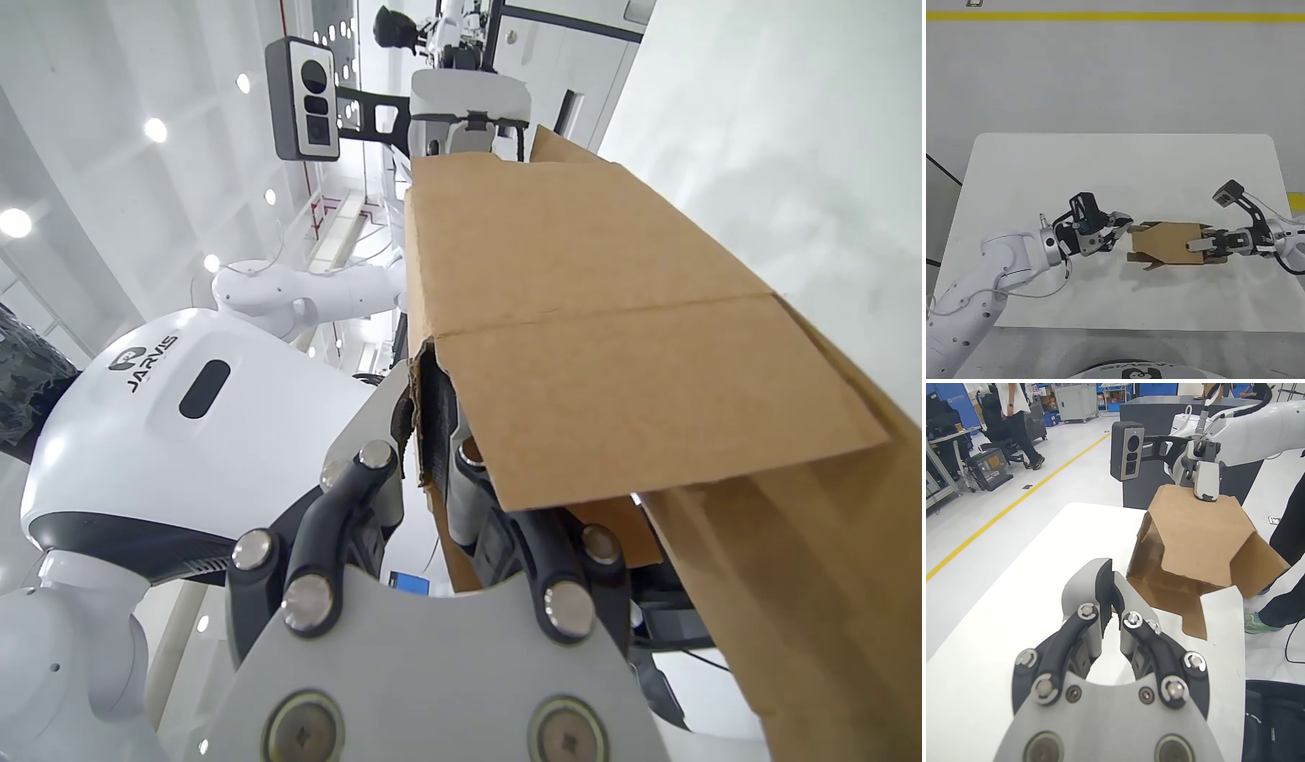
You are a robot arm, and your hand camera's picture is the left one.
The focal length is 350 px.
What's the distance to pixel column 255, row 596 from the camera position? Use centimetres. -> ~6.2 centimetres
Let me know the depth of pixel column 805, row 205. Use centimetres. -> ~21.1 centimetres
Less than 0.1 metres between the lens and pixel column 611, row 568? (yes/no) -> Yes
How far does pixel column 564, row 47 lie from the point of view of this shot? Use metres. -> ~0.634 metres
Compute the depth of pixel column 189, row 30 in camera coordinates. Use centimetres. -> ~335.0 centimetres
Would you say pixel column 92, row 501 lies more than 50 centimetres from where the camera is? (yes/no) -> No
